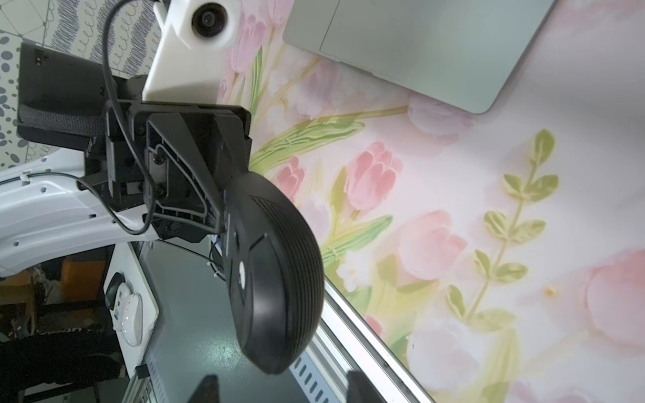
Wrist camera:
[request] dist pixel [634, 119] to pixel [619, 206]?
A: 6 cm
B: 22 cm
C: 14 cm
D: 9 cm
[reply] A
[request] Which is closest to the camera between pixel [176, 9] and pixel [634, 119]?
A: pixel [634, 119]
B: pixel [176, 9]
[reply] B
[request] What's the camera depth reading for pixel [601, 79]?
A: 26 cm
B: 43 cm
[reply] A
[request] Could you tell me how far apart pixel [176, 9] and pixel [526, 311] really are?
A: 153 cm
B: 91 cm
C: 32 cm
D: 54 cm
[reply] C
[request] Depth-wise, which is further back, pixel [619, 206] or pixel [129, 22]?
A: pixel [619, 206]
B: pixel [129, 22]
[reply] B
[request] Which one is less deep in the scene, pixel [526, 311] or pixel [346, 118]?
A: pixel [526, 311]
B: pixel [346, 118]
[reply] A
